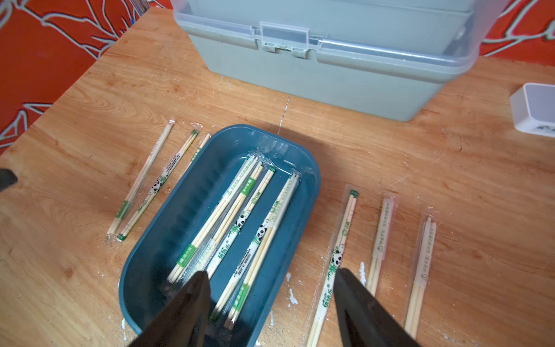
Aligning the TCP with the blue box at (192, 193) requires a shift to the left.
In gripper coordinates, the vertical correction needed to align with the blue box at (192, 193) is 7 centimeters down.
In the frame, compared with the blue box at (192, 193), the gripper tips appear lower.
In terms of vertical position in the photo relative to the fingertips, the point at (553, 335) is further down.
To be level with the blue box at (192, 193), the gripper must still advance 17 centimeters.
